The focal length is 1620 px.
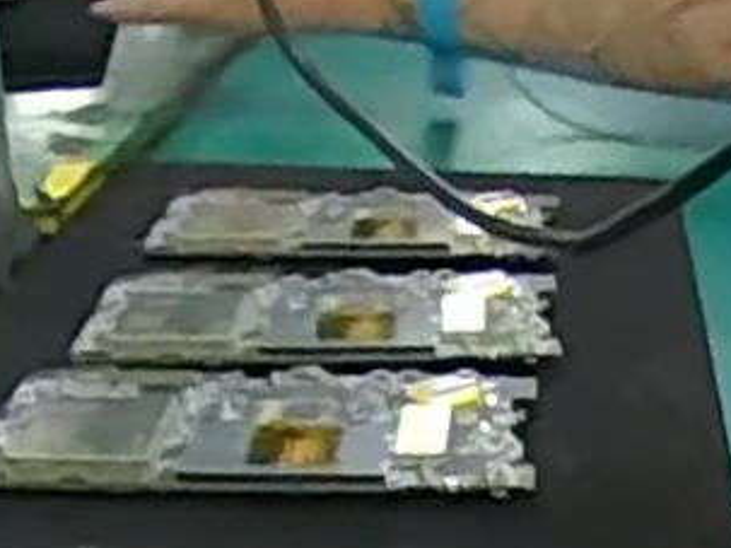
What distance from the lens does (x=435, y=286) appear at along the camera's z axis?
0.558 metres

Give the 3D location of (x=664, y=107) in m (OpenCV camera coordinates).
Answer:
(0.154, -0.086, 0.827)

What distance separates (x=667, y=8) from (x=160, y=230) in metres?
0.277

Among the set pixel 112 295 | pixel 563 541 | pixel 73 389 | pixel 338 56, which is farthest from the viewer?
pixel 338 56

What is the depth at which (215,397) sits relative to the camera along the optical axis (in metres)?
0.485

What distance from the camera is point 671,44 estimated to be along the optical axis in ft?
2.541

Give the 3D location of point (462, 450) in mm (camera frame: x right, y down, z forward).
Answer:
(27, 49, 448)

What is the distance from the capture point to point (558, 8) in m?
0.808

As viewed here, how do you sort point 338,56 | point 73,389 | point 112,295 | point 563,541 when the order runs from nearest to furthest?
point 563,541
point 73,389
point 112,295
point 338,56

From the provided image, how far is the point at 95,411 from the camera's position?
1.568 feet

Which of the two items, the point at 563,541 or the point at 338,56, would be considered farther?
the point at 338,56

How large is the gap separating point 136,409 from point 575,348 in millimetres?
140

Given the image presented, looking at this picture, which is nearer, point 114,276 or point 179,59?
point 114,276

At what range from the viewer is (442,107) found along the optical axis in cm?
84.3

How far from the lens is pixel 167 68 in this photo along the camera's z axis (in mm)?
935

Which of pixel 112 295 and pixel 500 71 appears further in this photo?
pixel 500 71

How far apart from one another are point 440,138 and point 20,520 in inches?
18.06

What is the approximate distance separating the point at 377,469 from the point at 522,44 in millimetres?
425

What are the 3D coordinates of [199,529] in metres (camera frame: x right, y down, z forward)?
(-0.043, 0.067, 0.426)

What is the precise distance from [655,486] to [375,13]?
1.480ft

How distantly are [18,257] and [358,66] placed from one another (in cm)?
27.8

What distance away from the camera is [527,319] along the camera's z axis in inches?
20.82

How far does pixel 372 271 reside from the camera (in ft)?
1.907
